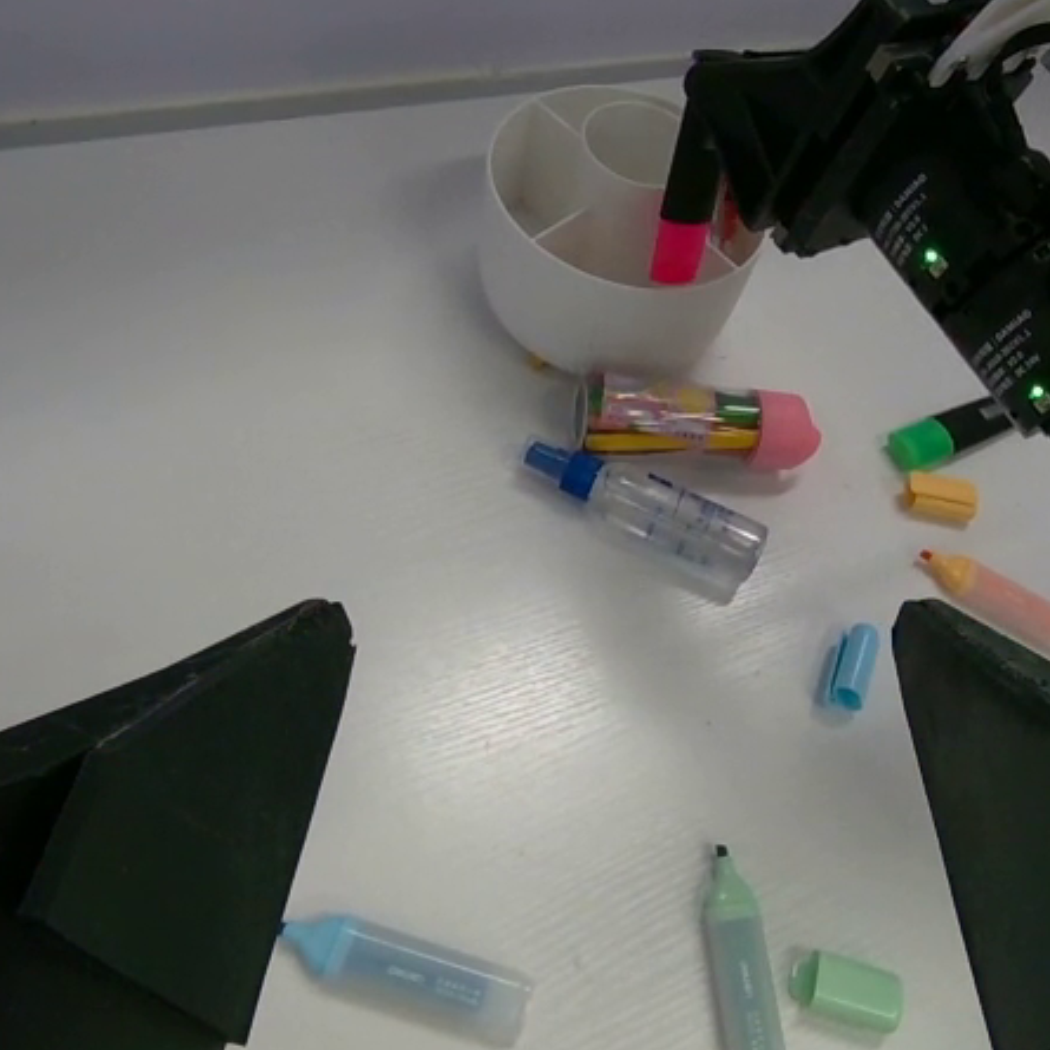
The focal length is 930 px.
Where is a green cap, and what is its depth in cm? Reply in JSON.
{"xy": [841, 987], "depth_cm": 37.8}
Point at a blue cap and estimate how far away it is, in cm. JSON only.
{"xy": [862, 642], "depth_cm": 45.7}
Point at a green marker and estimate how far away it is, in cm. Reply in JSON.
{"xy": [735, 926], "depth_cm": 38.1}
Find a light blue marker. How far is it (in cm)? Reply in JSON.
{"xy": [369, 961], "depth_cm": 34.6}
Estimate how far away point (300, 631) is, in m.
0.133
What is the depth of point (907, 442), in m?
0.533
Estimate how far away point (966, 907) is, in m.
0.121
